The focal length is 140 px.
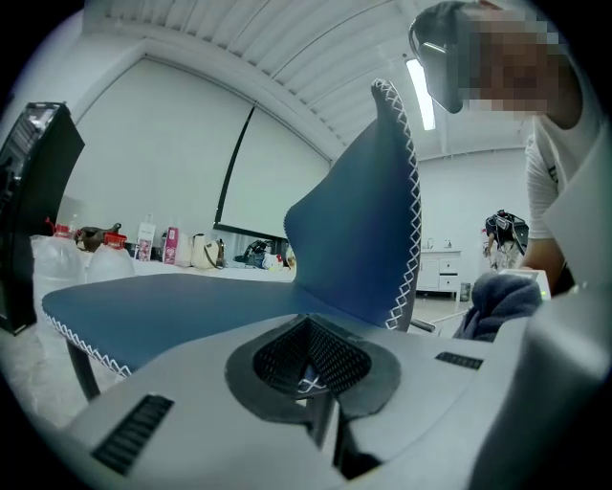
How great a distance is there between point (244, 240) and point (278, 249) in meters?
0.47

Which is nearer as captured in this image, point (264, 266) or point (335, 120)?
point (264, 266)

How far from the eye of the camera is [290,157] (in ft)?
6.60

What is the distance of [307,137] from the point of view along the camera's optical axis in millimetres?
2239

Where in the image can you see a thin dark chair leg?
[82,368]

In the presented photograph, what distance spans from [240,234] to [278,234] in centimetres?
47.5

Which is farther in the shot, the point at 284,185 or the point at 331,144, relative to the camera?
the point at 331,144

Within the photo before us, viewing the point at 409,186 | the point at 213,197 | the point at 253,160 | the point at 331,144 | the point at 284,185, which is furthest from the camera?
the point at 331,144

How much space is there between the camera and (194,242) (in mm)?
989

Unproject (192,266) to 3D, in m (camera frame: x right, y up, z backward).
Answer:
(-0.886, -0.169, -0.936)

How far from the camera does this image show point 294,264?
1.85 m

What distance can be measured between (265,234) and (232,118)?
1576mm

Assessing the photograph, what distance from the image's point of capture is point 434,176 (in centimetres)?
228.4

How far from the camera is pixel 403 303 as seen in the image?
0.12m

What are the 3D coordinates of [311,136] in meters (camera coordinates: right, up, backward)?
(0.066, 1.932, -2.218)

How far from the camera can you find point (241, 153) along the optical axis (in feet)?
4.80

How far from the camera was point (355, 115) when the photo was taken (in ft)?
6.31

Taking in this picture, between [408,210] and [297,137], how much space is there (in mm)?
2739
